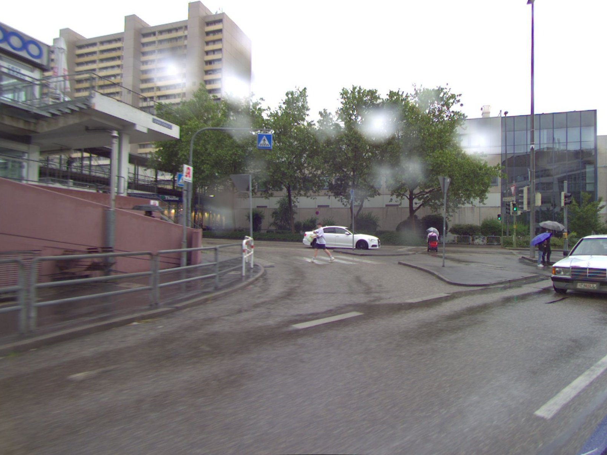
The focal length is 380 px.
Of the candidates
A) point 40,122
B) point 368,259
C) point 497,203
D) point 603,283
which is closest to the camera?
point 603,283

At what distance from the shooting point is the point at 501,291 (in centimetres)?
872

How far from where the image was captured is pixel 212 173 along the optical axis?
44564 millimetres

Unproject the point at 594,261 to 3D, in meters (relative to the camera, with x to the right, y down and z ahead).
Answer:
(6.42, 0.73, 8.03)

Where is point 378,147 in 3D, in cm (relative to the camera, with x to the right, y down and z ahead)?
(858, -874, 4236)

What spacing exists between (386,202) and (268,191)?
56.8 ft

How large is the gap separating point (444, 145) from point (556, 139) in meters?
18.3

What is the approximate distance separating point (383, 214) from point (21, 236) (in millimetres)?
44347

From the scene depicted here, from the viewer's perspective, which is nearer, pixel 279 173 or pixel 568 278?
pixel 568 278

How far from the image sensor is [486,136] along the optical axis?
148 feet

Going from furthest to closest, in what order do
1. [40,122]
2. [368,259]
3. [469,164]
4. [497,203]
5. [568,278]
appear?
[497,203] → [469,164] → [368,259] → [40,122] → [568,278]

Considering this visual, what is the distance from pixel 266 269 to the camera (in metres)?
13.5

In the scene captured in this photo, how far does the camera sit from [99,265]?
9.24 m

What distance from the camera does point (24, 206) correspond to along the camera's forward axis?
8523 millimetres

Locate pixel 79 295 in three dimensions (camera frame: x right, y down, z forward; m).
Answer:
(-4.53, 1.33, 7.86)

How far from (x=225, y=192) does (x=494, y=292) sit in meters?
45.2

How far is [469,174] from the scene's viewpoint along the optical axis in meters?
34.1

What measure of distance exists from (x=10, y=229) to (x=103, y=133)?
32.1 ft

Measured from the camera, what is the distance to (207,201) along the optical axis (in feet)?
208

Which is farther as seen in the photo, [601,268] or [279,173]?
[279,173]

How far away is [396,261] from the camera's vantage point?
15313 millimetres

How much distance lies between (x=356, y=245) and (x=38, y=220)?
1666cm

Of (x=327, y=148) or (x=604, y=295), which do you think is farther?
(x=327, y=148)
